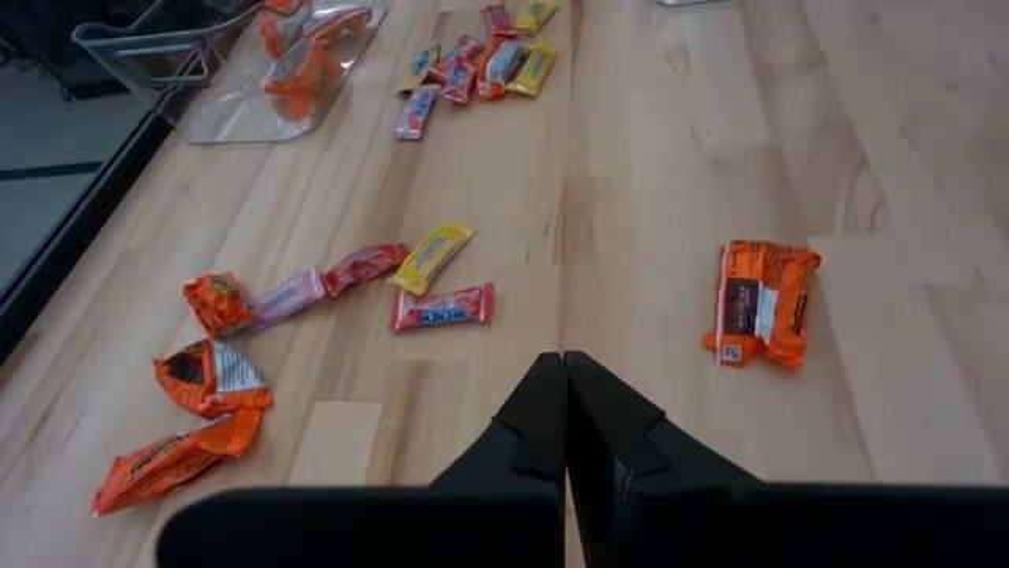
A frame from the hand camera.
Q: If I drag the yellow sweet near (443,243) straight toward the orange wrapper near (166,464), which way does it move in the image, left or right?
A: left
Q: With pixel x growing to the right, is the x of the orange wrapper minus the x of the yellow sweet positive or negative?
A: negative
Q: Reading the image from its top edge downward, does the yellow sweet come after the orange wrapper?
A: no
